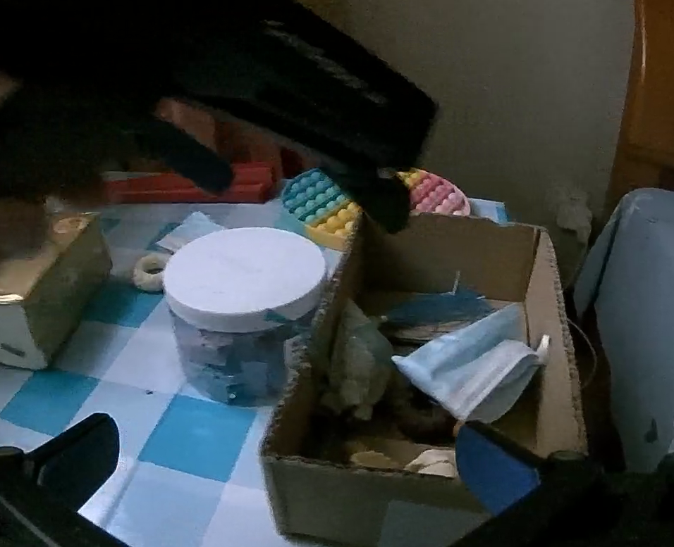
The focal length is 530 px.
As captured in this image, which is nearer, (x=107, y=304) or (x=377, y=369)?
(x=377, y=369)

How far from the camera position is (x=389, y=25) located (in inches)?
42.51

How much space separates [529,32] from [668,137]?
14.63 inches

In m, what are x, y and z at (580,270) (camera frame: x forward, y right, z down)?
(1.065, 0.534, -0.011)

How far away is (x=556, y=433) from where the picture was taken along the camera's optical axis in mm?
227

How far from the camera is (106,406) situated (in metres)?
0.291

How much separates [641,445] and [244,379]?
0.706m

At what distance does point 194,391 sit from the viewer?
12.11 inches

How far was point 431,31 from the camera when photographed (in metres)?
1.067

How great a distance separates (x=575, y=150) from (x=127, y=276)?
1.060 m

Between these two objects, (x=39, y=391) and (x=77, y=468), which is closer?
(x=77, y=468)

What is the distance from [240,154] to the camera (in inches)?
29.09

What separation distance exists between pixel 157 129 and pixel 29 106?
10.4 centimetres

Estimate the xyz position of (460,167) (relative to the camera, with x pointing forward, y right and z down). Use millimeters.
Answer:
(1214, 294, -254)

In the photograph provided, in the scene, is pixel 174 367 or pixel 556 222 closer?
pixel 174 367

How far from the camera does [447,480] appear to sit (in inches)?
7.05

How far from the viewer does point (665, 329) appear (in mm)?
709
